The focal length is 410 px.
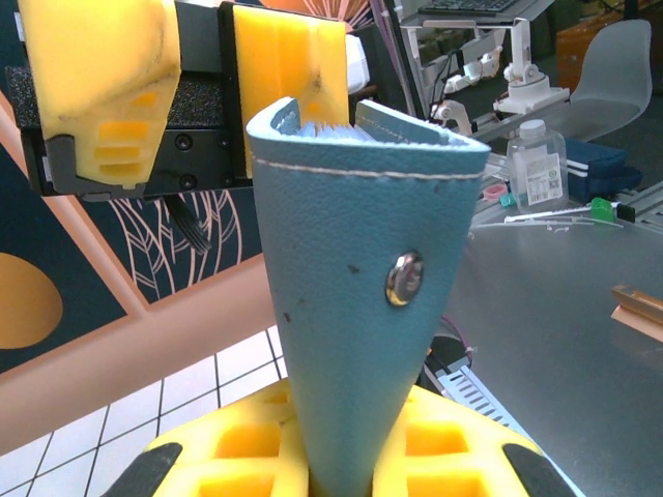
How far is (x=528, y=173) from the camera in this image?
735mm

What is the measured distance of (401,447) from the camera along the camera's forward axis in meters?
0.064

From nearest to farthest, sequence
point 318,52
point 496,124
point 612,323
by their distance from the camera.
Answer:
1. point 318,52
2. point 612,323
3. point 496,124

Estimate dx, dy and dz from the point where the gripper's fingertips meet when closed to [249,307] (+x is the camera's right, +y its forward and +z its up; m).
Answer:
(-0.157, 0.702, -0.075)

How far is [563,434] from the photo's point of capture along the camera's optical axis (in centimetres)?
41.3

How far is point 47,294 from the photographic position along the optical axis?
0.688m

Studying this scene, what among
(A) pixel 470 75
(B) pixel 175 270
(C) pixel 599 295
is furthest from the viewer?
(A) pixel 470 75

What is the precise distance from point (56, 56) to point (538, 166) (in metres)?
0.777

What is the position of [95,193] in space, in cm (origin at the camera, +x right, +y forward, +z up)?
(-7.5, 13.0, 1.9)

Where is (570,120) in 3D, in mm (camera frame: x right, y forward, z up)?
(821, 1385, 445)

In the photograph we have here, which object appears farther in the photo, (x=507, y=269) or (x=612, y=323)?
(x=507, y=269)

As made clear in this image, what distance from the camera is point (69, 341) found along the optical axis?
0.724 m

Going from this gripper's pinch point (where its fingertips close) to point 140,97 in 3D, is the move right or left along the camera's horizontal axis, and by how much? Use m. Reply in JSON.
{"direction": "left", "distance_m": 0.043}

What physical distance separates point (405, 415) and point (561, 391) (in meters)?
0.471

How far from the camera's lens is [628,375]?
44.3 centimetres

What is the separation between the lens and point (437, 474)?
2.24 inches

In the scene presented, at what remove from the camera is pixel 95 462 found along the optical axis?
0.604m

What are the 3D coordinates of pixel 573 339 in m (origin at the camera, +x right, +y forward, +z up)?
(0.304, 0.506, -0.110)

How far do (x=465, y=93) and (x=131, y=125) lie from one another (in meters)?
1.450

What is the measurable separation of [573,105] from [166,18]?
1747 mm

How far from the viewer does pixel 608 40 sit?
1.376m

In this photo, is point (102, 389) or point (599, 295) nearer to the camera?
point (599, 295)

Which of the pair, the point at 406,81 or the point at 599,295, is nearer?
the point at 599,295

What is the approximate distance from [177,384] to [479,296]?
0.520m

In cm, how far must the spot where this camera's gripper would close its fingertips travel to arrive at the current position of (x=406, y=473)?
3.8

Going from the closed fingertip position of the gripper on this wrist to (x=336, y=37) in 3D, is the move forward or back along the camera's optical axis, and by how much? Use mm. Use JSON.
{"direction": "forward", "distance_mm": 18}

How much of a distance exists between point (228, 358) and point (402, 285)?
2.332 feet
